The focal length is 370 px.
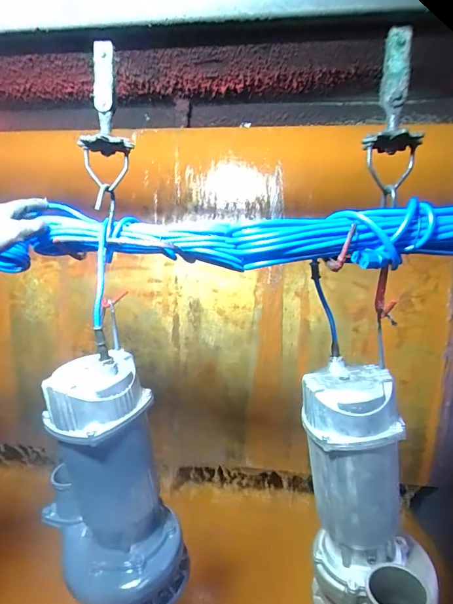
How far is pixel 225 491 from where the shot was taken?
5.256ft

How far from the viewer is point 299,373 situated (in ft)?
4.195

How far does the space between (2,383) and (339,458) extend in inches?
55.20

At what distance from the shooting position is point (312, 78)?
1.166 metres

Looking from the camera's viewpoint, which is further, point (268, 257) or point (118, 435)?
point (118, 435)

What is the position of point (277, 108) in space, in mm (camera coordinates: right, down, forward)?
(195, -733, 1414)

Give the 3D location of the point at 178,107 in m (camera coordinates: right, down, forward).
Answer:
(-0.179, -0.723, 1.389)

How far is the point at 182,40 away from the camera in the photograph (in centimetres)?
51.1

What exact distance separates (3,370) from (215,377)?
0.827 meters

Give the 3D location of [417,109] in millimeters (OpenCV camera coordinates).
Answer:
(661, -666, 1293)

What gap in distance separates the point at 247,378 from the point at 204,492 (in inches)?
24.25

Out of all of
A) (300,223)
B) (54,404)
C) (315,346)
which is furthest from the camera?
(315,346)

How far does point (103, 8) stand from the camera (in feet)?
1.584

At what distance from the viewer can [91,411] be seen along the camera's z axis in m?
0.475

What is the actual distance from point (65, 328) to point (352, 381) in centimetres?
116.8

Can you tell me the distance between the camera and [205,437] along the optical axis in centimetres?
138.6

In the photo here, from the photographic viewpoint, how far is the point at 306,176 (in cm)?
129.8

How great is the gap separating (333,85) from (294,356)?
894mm

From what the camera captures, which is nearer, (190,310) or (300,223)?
(300,223)

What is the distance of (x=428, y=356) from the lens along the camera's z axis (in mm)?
1227

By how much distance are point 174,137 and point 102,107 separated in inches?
32.22

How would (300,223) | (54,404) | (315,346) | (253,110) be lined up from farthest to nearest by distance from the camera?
(253,110)
(315,346)
(54,404)
(300,223)

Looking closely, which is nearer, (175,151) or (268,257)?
(268,257)
